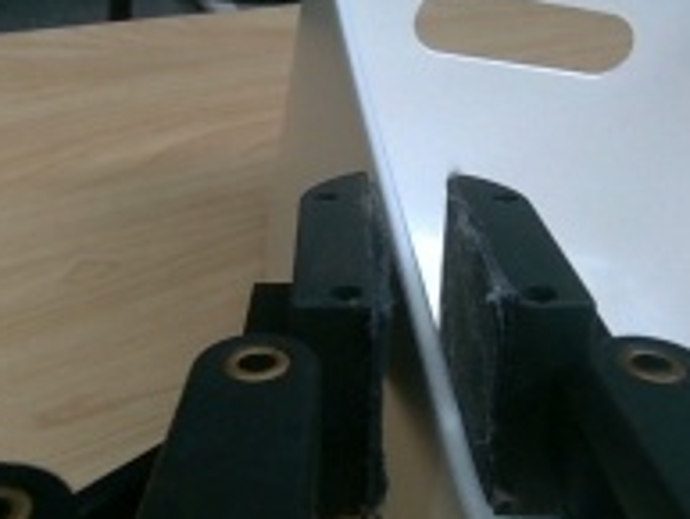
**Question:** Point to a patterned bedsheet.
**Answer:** I can't see the patterned bedsheet here.

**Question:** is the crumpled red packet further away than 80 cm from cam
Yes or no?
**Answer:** I can't spot any crumpled red packet.

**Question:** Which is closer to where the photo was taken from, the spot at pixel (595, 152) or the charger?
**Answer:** I don't see the charger anywhere in the frame.

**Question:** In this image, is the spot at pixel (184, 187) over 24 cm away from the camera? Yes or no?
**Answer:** yes

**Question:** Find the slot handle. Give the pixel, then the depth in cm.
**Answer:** (520, 34), 55.4 cm

